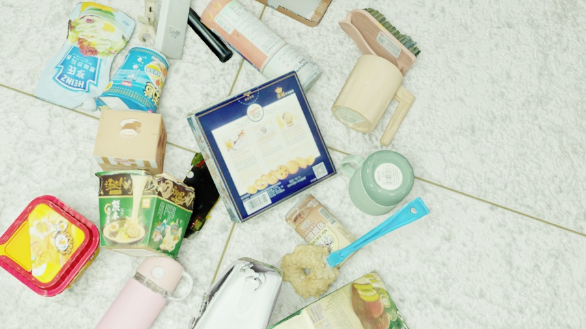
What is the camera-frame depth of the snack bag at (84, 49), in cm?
100.3
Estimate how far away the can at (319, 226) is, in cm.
91.6
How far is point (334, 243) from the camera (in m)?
0.82
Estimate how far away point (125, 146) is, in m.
0.89
